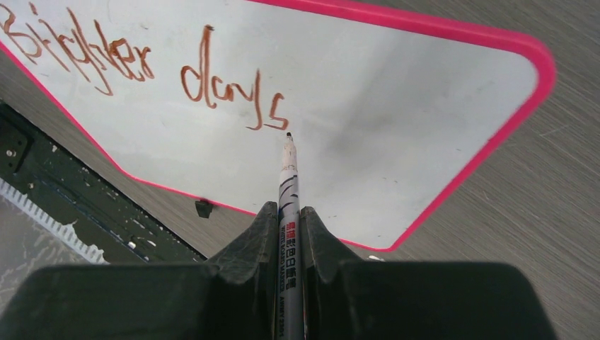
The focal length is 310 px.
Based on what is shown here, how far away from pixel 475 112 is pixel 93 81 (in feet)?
0.846

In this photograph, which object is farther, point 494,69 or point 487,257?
point 487,257

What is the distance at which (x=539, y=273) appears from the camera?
1.170 feet

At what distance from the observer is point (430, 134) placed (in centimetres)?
17.4

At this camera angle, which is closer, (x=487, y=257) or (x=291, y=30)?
(x=291, y=30)

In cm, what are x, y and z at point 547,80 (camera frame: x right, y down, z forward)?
(10.3, -3.8, 12.4)

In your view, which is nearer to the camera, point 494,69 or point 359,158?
point 494,69

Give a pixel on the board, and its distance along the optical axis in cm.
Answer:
(397,92), 15.5 cm

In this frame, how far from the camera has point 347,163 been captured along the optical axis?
0.736 feet

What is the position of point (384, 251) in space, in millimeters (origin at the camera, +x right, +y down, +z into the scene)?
(101, 88, 349)

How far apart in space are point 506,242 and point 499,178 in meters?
0.078

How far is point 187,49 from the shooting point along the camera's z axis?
0.572 ft

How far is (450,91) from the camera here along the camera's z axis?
144 millimetres

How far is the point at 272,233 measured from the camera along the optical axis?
106 mm

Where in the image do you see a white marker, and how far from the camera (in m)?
(289,205), 0.137 m

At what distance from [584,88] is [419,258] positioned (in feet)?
0.821

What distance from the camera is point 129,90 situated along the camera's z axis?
22.7 centimetres

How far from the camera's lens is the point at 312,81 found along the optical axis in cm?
16.7

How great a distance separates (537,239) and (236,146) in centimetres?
35.6
